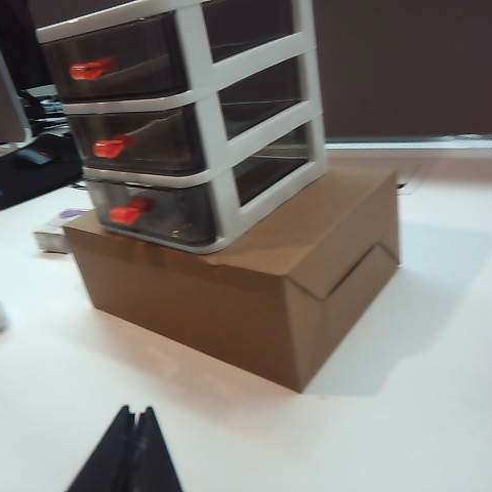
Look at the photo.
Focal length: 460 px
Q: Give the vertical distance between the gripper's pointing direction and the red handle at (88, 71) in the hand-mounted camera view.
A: 1.8 centimeters up
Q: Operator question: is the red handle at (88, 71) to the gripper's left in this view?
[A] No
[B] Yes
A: B
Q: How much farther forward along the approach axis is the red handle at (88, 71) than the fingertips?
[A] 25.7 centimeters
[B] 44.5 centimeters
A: A
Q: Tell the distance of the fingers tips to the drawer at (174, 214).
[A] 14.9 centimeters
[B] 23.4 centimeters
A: B
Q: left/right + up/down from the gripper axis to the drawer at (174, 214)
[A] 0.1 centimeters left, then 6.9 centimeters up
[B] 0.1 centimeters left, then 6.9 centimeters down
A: B
